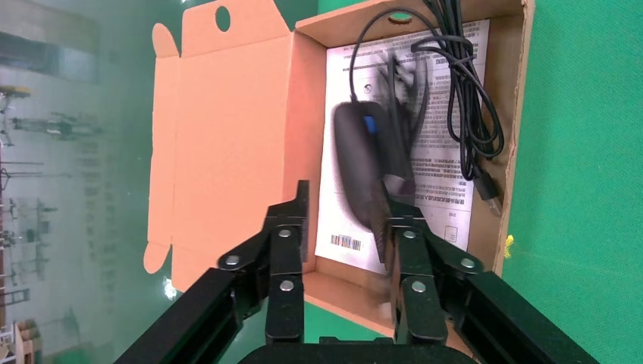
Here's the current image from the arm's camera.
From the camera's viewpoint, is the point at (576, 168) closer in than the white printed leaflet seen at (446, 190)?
Yes
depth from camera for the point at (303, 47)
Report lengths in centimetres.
~29.6cm
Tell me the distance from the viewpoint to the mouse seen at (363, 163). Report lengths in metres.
~0.241m
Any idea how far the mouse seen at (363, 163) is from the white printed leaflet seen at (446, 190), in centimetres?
~6.6cm
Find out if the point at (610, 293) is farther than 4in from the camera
Yes
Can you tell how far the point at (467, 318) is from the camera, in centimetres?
~10.3cm
